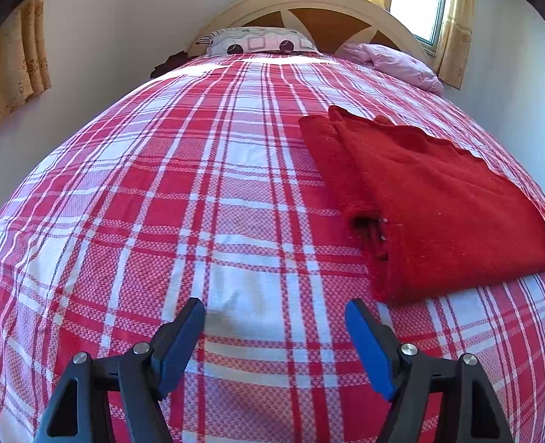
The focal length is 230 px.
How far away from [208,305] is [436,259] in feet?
0.498

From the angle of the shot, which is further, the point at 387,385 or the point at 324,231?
the point at 324,231

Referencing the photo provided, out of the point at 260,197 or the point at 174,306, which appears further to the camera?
the point at 260,197

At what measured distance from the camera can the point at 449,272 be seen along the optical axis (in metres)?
0.129

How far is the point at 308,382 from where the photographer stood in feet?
0.307

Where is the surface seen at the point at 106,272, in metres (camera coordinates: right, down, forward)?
(-0.110, 0.032, 0.123)

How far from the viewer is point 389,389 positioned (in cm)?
5.3

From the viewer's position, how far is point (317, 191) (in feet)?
0.656

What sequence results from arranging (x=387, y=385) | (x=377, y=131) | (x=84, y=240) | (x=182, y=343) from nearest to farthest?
(x=387, y=385) → (x=182, y=343) → (x=84, y=240) → (x=377, y=131)

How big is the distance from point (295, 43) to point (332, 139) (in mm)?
1140

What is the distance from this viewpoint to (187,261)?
0.137 meters

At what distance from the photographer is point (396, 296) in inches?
4.82

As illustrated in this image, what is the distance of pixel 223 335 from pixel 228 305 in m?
0.017

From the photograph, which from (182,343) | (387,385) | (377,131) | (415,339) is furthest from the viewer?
(377,131)

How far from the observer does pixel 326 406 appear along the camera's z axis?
0.276 ft

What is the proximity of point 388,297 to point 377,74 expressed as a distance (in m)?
1.124

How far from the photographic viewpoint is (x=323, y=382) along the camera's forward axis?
9.3 centimetres

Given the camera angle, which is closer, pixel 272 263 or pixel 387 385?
pixel 387 385

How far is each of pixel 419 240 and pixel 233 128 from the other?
239mm

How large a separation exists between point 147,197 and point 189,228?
2.27 inches

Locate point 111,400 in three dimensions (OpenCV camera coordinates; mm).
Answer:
(-83, 89, 70)

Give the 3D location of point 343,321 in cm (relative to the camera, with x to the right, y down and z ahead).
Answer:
(4.0, 5.6, 11.8)

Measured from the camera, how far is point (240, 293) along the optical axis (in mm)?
126
